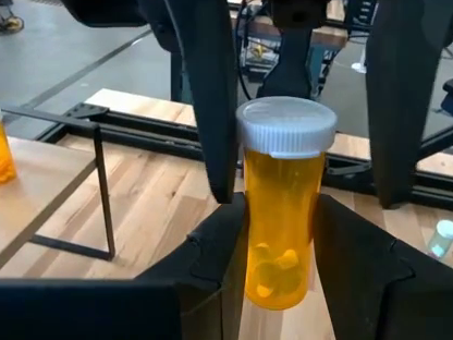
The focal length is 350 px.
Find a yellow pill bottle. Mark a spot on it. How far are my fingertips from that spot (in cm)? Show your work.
Where the fingertips would meet: at (286, 211), depth ~ 11.0 cm
Yellow pill bottle: at (286, 124), depth ~ 9.0 cm
Forward = object depth - fingertip depth = 9.0 - 11.0 = -2.0 cm
Right of the fingertips ~ -0.2 cm
Down from the fingertips ~ -2.5 cm
Distance = sqrt(forward**2 + right**2 + down**2) = sqrt((-2.0)**2 + (-0.2)**2 + (-2.5)**2) = 3.2 cm
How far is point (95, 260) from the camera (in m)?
0.41
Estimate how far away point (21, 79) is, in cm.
254.6
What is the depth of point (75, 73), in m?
2.72
